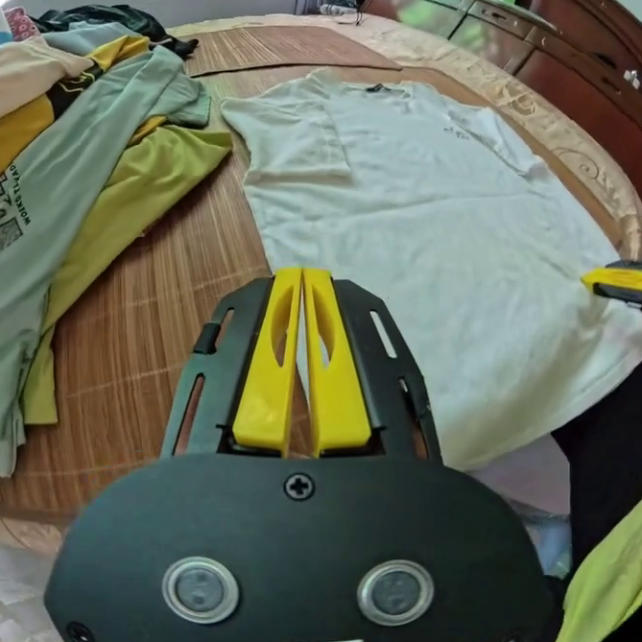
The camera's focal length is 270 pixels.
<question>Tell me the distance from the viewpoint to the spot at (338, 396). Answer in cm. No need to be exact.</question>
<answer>Approximately 8 cm.</answer>
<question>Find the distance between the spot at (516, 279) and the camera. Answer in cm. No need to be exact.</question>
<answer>Approximately 35 cm.</answer>
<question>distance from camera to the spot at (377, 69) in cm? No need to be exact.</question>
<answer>Approximately 68 cm.</answer>
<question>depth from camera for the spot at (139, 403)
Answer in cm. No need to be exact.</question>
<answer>Approximately 24 cm.</answer>
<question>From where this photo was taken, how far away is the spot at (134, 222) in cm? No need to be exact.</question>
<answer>Approximately 30 cm.</answer>
